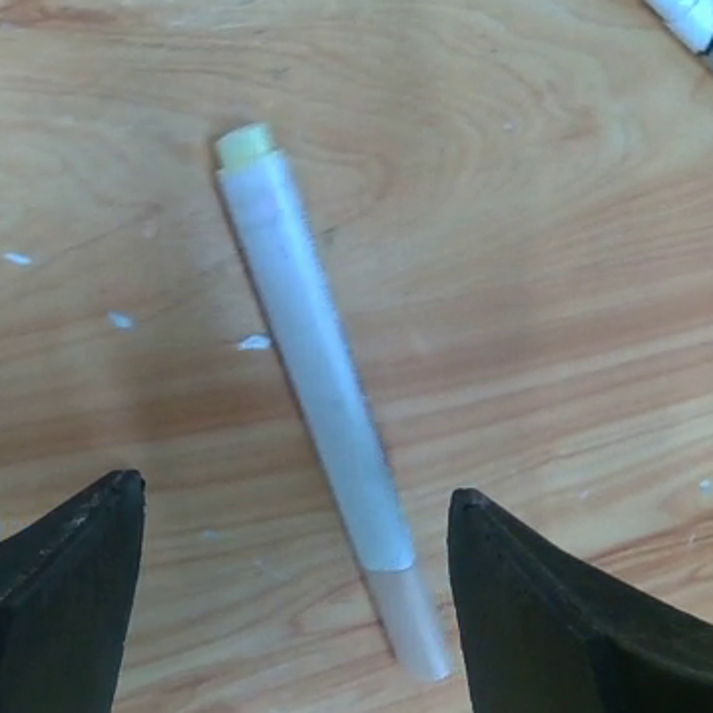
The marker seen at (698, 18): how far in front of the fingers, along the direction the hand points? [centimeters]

Around 8.6 cm

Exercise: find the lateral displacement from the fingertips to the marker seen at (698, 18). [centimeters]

Right 8.3 cm

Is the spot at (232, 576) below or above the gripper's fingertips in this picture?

Below

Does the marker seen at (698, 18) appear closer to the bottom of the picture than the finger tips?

No

